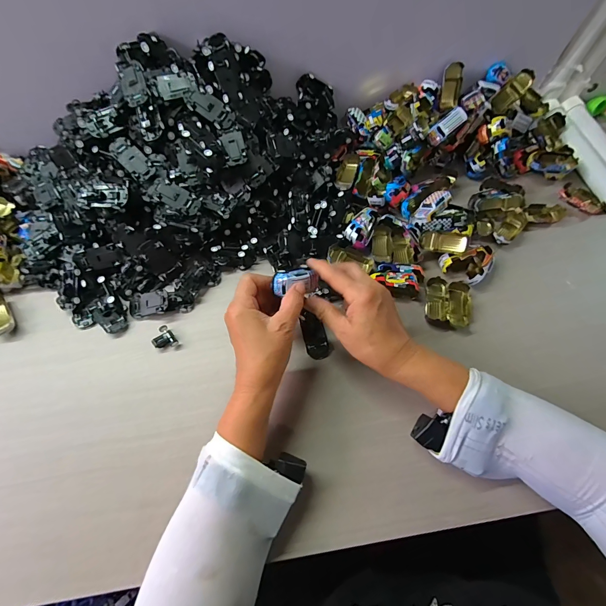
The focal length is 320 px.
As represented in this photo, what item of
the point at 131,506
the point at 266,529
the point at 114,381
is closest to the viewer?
the point at 266,529

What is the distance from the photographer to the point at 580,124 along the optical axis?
19.95 inches

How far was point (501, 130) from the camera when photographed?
471mm

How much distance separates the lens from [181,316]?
1.391 ft

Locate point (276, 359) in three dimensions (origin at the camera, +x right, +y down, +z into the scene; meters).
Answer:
(-0.026, 0.055, 0.309)

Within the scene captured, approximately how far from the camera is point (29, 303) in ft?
1.413

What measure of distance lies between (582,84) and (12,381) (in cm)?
93.5

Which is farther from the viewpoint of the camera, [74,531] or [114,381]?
[114,381]

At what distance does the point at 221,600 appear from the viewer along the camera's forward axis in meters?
0.253

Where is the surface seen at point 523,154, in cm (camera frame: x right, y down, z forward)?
(34.7, -23.4, 49.9)

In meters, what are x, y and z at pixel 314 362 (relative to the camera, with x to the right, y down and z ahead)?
(0.015, 0.074, 0.396)

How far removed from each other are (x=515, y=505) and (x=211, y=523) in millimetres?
293

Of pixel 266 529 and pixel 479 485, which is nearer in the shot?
pixel 266 529

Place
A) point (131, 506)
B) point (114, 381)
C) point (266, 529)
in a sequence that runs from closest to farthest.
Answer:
point (266, 529)
point (131, 506)
point (114, 381)

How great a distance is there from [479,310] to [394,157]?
0.259m

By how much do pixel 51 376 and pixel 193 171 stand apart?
1.004ft

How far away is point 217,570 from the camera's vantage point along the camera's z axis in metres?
0.254

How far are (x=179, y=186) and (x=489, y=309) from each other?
0.439m

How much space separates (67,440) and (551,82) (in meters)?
0.852

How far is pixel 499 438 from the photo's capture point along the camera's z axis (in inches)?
11.74

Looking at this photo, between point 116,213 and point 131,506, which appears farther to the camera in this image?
point 116,213

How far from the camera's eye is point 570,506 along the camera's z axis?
0.950 ft

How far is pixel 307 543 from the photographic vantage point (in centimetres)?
31.1
